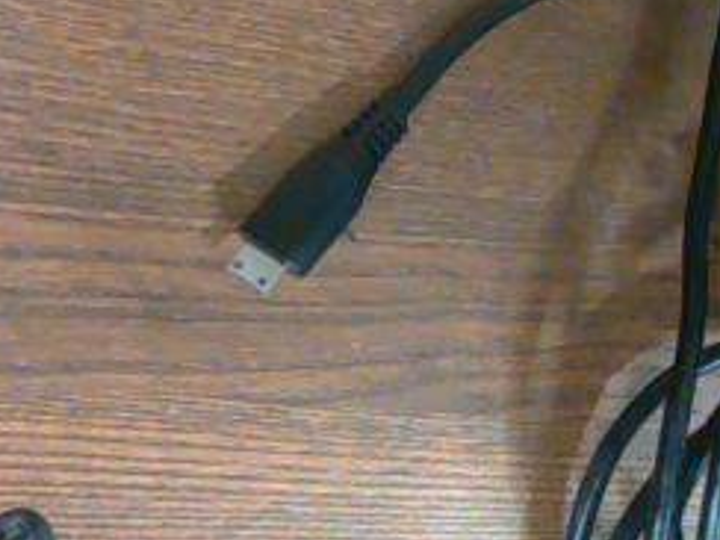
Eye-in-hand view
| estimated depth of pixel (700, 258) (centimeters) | 21.6 |
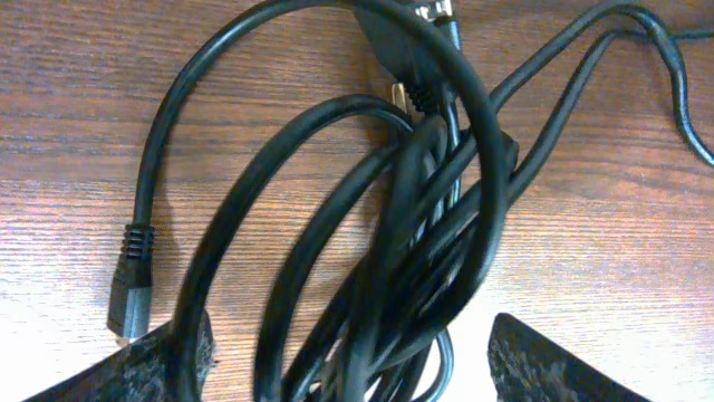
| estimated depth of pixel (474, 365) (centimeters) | 18.5 |
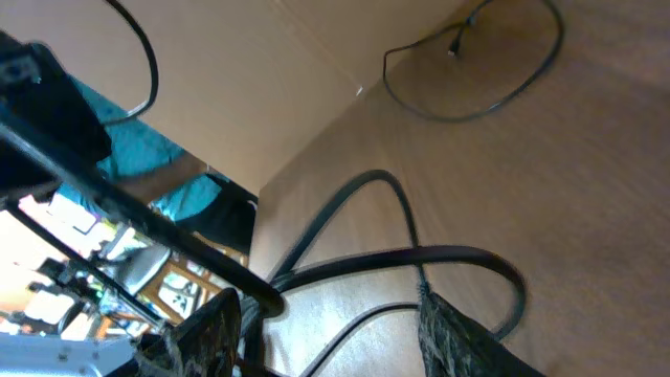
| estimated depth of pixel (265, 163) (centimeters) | 88.6 |
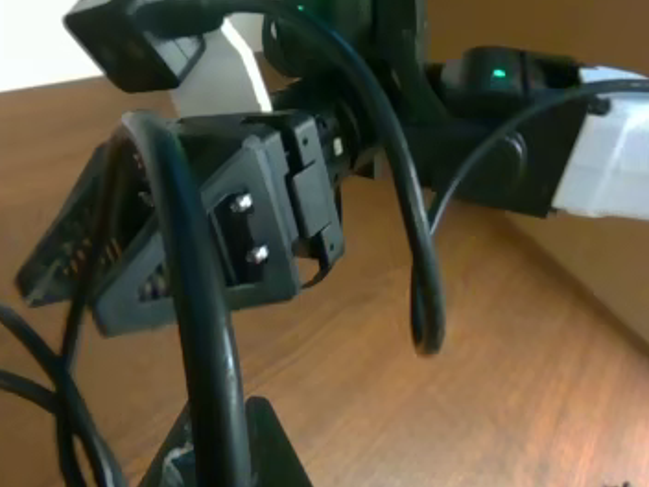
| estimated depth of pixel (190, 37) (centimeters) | 21.9 |
